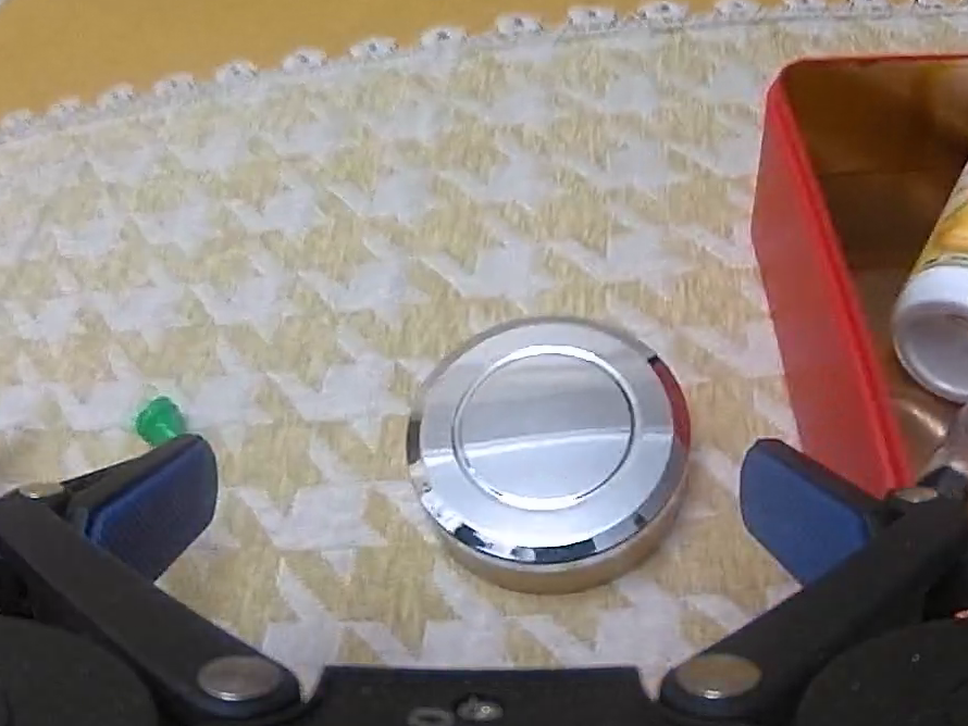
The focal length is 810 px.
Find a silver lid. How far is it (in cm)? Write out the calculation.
Position in the image: (550, 434)
Endpoints: (408, 454), (686, 454)
Apparent size = 686 - 408 = 278 px
Real size ~ 7.3 cm
Distance = focal length * real size / apparent size = 810 * 7.3 / 278 = 21.3 cm
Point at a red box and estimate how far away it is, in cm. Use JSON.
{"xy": [865, 149], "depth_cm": 26.0}
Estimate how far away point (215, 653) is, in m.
0.058
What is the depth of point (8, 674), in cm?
5.0
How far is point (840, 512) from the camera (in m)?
0.095
